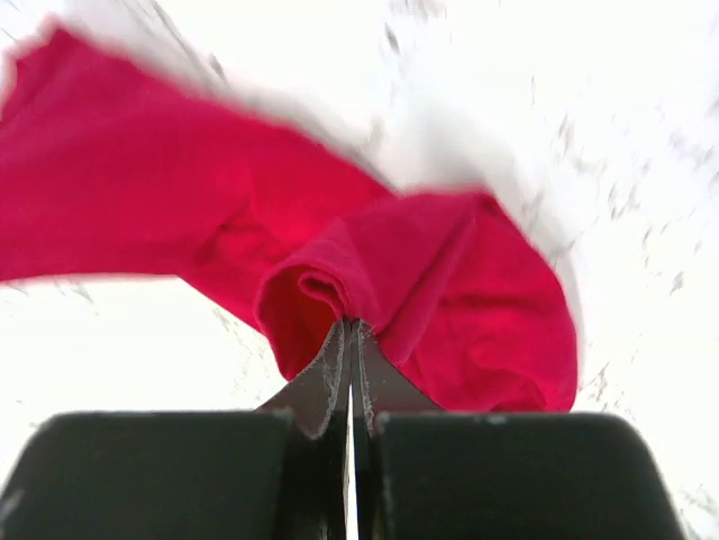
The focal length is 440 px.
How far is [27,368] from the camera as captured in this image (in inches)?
15.88

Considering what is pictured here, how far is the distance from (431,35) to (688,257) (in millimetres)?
202

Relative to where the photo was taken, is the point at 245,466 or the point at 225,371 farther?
the point at 225,371

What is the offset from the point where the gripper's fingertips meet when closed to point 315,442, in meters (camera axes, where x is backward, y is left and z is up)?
(0.106, 0.002, 0.004)

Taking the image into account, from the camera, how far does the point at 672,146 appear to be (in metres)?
0.25

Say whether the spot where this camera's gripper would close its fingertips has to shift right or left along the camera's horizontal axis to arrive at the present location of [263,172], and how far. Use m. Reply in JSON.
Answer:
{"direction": "left", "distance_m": 0.062}

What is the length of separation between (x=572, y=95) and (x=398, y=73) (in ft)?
0.35

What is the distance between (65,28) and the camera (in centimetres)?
33.4

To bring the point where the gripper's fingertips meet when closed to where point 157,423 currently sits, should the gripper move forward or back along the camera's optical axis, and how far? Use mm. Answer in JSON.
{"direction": "back", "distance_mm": 115}

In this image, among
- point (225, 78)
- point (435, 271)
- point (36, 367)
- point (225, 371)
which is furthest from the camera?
point (36, 367)

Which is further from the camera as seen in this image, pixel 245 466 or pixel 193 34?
pixel 193 34

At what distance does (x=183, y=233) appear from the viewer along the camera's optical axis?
11.95 inches

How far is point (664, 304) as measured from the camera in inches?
10.11

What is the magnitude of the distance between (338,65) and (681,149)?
0.21 metres

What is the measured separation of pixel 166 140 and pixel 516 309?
24.9 centimetres

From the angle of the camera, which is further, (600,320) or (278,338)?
(600,320)

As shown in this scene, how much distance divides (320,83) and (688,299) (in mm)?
264

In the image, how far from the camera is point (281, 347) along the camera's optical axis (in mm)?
171

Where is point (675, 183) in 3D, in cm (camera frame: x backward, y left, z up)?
(-24.8, -18.2, 5.0)

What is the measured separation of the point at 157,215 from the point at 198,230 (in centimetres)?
2.8

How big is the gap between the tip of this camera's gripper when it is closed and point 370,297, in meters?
0.02

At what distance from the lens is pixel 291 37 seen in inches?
11.76

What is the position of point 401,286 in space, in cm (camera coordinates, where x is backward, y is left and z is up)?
(-18.2, -1.8, -0.6)

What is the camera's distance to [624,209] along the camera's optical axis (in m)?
0.26

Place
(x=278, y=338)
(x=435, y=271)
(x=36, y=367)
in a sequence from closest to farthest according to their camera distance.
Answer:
1. (x=278, y=338)
2. (x=435, y=271)
3. (x=36, y=367)

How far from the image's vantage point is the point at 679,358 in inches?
10.16

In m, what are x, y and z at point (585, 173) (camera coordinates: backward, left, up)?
(-0.260, -0.136, 0.058)
